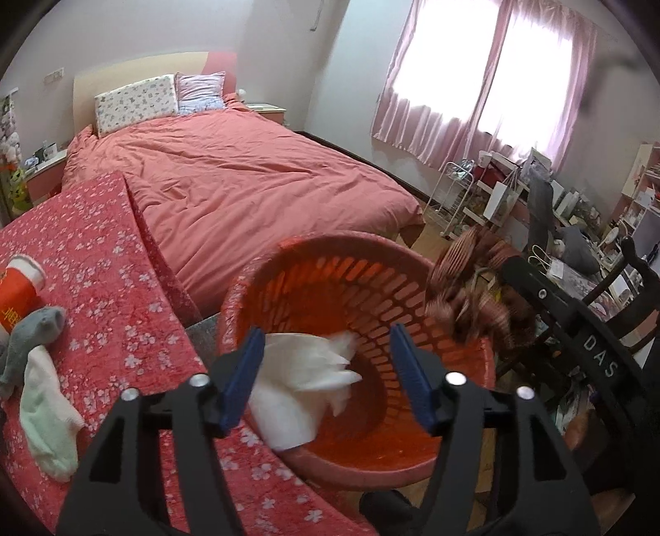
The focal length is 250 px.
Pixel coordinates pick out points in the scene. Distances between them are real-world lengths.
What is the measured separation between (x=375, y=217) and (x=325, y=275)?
60.9 cm

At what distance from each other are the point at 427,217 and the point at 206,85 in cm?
216.6

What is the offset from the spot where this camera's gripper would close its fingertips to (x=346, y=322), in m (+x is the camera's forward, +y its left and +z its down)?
(0.258, -0.027, 0.046)

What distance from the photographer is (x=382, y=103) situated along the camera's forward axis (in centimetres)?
199.6

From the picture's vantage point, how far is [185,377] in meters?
0.14

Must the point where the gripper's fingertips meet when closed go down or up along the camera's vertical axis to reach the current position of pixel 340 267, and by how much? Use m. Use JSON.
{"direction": "up", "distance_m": 0.038}

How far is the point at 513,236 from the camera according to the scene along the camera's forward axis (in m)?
1.40

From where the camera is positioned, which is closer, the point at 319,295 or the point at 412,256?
the point at 412,256

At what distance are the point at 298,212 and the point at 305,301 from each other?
0.46 metres

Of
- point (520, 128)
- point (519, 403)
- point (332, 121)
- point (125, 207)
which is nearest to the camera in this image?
point (519, 403)

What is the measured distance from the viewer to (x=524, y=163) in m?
1.34

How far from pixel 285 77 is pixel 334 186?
83.94 inches

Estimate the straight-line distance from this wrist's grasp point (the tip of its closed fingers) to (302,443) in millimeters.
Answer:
77

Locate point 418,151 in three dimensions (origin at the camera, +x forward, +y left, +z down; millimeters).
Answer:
(1996, -793, -1057)

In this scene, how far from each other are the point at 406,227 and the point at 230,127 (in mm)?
1175

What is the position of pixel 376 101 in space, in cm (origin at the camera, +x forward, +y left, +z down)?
(207.5, -46.6, -165.6)

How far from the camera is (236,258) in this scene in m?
0.56

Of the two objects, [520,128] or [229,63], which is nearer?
[520,128]

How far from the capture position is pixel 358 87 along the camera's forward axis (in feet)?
6.91

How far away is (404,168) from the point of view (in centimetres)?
222.9

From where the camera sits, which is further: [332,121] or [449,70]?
[332,121]

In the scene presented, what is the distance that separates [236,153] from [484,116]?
1.83m

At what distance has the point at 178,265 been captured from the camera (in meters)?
0.49

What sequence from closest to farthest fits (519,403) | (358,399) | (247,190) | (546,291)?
(519,403) → (546,291) → (358,399) → (247,190)

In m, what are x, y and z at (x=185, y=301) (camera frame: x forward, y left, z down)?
(0.450, 0.289, 0.063)

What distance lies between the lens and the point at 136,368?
0.416 ft

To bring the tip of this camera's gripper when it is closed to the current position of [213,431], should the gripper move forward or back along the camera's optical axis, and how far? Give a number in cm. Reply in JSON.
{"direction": "back", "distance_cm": 7.2}
